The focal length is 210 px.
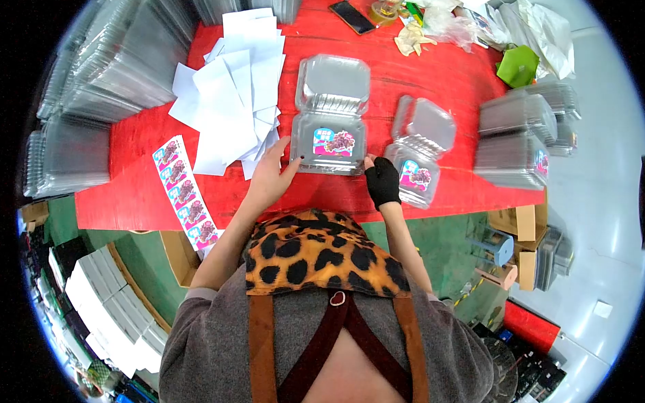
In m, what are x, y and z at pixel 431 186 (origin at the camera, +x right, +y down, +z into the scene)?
(0.313, -0.043, 0.544)

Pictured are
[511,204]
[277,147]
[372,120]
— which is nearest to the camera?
[277,147]

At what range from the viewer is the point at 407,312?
0.200m

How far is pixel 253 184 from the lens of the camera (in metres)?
0.382

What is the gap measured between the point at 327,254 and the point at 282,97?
0.448 meters

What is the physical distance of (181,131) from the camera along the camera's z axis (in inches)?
18.87

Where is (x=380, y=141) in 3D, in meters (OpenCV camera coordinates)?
(0.161, -0.170, 0.561)

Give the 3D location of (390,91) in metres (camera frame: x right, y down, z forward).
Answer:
(0.200, -0.336, 0.549)

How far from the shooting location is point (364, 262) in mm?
249

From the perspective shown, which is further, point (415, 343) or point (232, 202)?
point (232, 202)

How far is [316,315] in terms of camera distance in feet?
0.609

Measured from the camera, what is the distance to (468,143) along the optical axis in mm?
614

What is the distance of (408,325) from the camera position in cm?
18.1

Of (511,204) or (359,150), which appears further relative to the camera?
(511,204)

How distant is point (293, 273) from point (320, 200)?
345 mm

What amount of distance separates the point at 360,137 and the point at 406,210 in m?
0.274

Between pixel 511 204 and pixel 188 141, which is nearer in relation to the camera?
pixel 188 141

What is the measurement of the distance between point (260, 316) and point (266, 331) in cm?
1.8

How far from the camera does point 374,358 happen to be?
148 millimetres

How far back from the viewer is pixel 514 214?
1.567 metres

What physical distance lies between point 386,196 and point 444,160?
1.096 feet

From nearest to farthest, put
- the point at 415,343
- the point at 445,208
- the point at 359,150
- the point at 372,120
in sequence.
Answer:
the point at 415,343, the point at 359,150, the point at 372,120, the point at 445,208

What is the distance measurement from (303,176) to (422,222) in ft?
4.962
